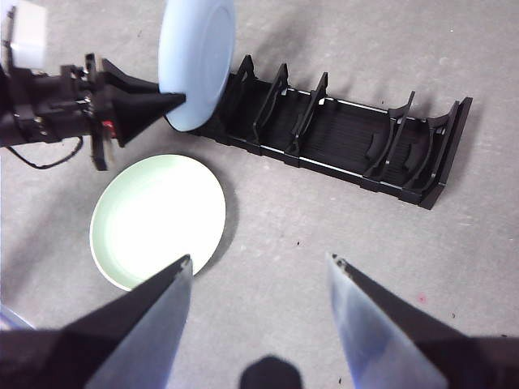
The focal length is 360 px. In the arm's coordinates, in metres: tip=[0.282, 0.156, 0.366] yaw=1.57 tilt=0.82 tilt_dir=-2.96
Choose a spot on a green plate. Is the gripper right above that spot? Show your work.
Green plate: at (159, 215)
Spot straight below the gripper: (317, 340)
Gap right in the picture ≈ -0.221 m
Gap up in the picture ≈ 0.170 m
Picture right, in the arm's axes = (cos(yaw), sin(yaw)) = (cos(1.57), sin(1.57)) = (0.001, 1.000)
Picture up, in the arm's axes = (-sin(yaw), cos(yaw)) = (-1.000, 0.001)
Move = gap right × picture right + gap up × picture up = -0.221 × (0.001, 1.000) + 0.170 × (-1.000, 0.001) = (-0.170, -0.221) m
New position = tip + move = (0.282, 0.156) + (-0.170, -0.221) = (0.112, -0.065) m
Distance to move = √((-0.170)² + (-0.221)²) = 0.279 m
Lined up (within 0.02 m)? 0.279 ≥ 0.02, so no
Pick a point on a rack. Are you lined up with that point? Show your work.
Rack: at (340, 138)
Spot straight below the gripper: (317, 340)
Gap right in the picture ≈ 0.046 m
Gap up in the picture ≈ 0.266 m
Picture right, in the arm's axes = (cos(yaw), sin(yaw)) = (cos(1.57), sin(1.57)) = (0.001, 1.000)
Picture up, in the arm's axes = (-sin(yaw), cos(yaw)) = (-1.000, 0.001)
Move = gap right × picture right + gap up × picture up = 0.046 × (0.001, 1.000) + 0.266 × (-1.000, 0.001) = (-0.266, 0.046) m
New position = tip + move = (0.282, 0.156) + (-0.266, 0.046) = (0.016, 0.202) m
Distance to move = √((-0.266)² + 0.046²) = 0.270 m
Lined up (within 0.02 m)? 0.270 ≥ 0.02, so no
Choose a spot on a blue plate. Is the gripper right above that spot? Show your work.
Blue plate: at (196, 60)
Spot straight below the gripper: (317, 340)
Gap right in the picture ≈ -0.110 m
Gap up in the picture ≈ 0.276 m
Picture right, in the arm's axes = (cos(yaw), sin(yaw)) = (cos(1.57), sin(1.57)) = (0.001, 1.000)
Picture up, in the arm's axes = (-sin(yaw), cos(yaw)) = (-1.000, 0.001)
Move = gap right × picture right + gap up × picture up = -0.110 × (0.001, 1.000) + 0.276 × (-1.000, 0.001) = (-0.276, -0.110) m
New position = tip + move = (0.282, 0.156) + (-0.276, -0.110) = (0.006, 0.046) m
Distance to move = √((-0.276)² + (-0.110)²) = 0.297 m
Lined up (within 0.02 m)? 0.297 ≥ 0.02, so no
